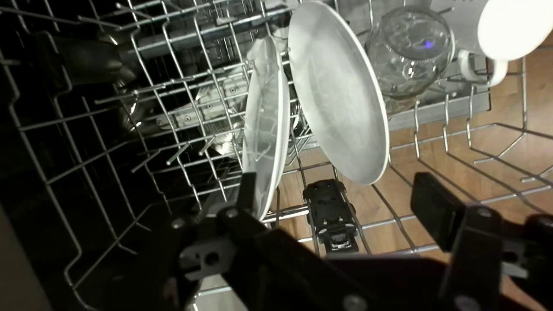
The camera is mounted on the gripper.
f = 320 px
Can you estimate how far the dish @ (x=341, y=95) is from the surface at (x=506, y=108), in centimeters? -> About 96.3 centimeters apart.
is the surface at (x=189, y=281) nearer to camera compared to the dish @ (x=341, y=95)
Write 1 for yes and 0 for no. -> 1
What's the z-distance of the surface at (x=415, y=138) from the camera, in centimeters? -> Estimated at 45.5 centimeters.
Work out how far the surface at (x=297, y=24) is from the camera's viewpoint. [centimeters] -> Approximately 33.9 centimeters.
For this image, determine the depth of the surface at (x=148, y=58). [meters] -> Maybe 0.405 meters.
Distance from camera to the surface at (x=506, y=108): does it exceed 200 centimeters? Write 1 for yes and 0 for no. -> 0
